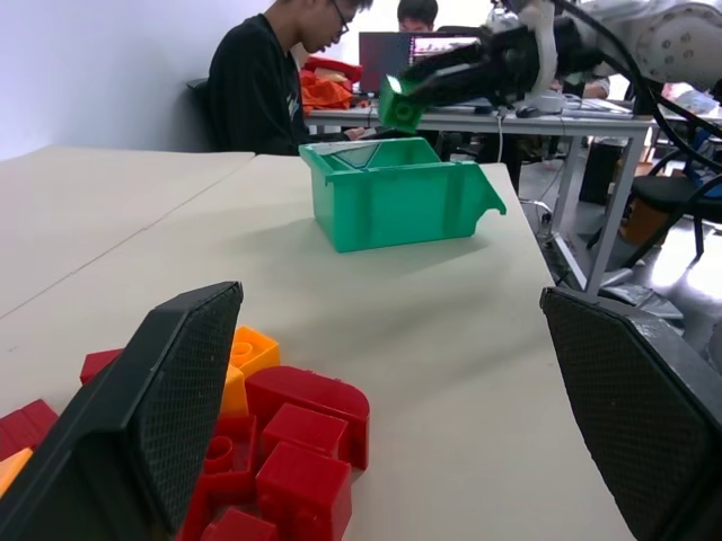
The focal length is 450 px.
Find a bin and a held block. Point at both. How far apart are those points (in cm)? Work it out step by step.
Bin: at (396, 207), depth ≈ 40.1 cm
Held block: at (398, 104), depth ≈ 35.9 cm
Gap in the image plane ≈ 7.8 cm
Depth gap = 40.1 − 35.9 = 4.2 cm
Distance = √(gap in the image plane² + depth gap²) = √(7.8² + 4.2²) = 8.9 cm
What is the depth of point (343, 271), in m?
0.374
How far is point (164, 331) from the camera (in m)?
0.070
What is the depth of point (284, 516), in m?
0.158
